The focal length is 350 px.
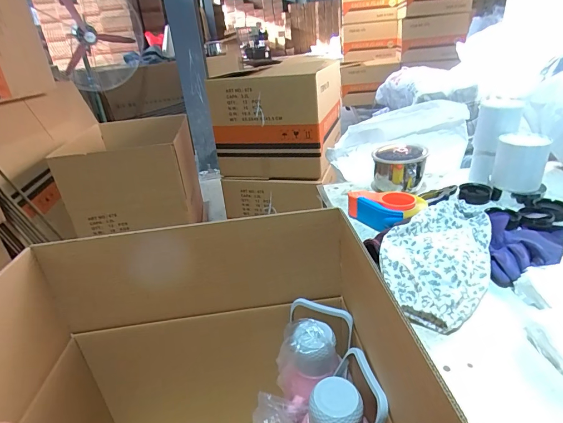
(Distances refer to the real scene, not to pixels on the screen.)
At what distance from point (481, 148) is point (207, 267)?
0.774 m

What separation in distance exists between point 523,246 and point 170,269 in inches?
28.33

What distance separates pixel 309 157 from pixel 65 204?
111.2cm

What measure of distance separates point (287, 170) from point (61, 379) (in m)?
1.095

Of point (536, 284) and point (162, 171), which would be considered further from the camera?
point (162, 171)

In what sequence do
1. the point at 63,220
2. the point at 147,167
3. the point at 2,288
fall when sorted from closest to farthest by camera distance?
the point at 2,288
the point at 147,167
the point at 63,220

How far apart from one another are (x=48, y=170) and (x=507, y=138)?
1693 millimetres

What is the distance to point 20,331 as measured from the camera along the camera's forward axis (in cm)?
80.5

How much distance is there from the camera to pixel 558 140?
103.0 centimetres

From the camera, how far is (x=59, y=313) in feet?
2.666

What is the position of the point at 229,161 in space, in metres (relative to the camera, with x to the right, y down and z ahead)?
(-0.245, -0.234, 1.650)

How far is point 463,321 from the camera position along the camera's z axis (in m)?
0.530

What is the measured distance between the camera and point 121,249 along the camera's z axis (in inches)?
30.09

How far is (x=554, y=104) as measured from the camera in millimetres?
1033

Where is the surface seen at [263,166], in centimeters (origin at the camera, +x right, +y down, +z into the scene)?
(-8.3, -20.5, 160.8)

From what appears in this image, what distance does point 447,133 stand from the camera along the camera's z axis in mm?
1153

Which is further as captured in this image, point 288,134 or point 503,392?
point 288,134

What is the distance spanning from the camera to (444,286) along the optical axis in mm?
569

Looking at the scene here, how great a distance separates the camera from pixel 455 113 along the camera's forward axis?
1.205 meters

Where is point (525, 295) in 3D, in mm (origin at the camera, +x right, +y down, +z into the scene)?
(399, 137, 573)

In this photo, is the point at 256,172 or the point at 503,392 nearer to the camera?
the point at 503,392

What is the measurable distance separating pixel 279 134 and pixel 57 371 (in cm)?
111.2

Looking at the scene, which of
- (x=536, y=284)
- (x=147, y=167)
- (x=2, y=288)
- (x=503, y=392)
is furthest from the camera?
(x=147, y=167)
